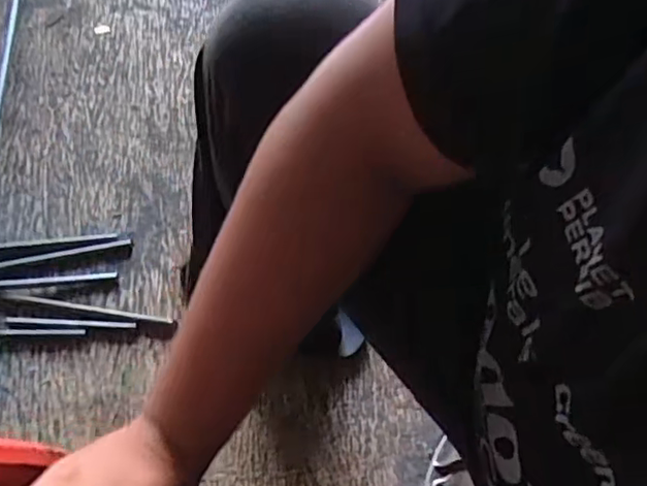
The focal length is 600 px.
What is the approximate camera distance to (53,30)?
1018 mm

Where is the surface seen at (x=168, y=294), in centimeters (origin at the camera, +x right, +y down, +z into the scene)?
(-20.5, 6.8, 79.6)

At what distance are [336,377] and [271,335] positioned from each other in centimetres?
41.8

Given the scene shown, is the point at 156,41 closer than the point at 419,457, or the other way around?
the point at 419,457

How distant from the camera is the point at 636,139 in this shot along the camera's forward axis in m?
0.19

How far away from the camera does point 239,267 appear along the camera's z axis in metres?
0.33

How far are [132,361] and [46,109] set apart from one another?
443 mm

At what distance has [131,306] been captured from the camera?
78.8 cm

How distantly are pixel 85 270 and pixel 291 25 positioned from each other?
1.773 feet

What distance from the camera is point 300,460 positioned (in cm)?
70.4

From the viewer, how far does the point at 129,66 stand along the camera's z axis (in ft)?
3.27

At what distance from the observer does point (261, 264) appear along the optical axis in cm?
32.9

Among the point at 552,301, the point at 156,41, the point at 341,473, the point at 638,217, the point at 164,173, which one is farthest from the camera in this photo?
the point at 156,41

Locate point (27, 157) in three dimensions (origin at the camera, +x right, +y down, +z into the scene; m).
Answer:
(-0.441, -0.127, 0.894)

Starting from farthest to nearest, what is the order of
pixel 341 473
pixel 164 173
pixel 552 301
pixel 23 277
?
pixel 164 173
pixel 23 277
pixel 341 473
pixel 552 301

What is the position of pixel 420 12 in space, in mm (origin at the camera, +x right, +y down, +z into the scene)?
(40, -95, 253)

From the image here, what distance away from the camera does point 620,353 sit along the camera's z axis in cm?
19.4

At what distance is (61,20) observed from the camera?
3.387ft

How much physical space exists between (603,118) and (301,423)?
0.59m

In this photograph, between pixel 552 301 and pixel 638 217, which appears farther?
pixel 552 301

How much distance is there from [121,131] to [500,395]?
78.7 centimetres

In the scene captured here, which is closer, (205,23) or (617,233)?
(617,233)

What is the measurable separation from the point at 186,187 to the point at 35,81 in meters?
0.32
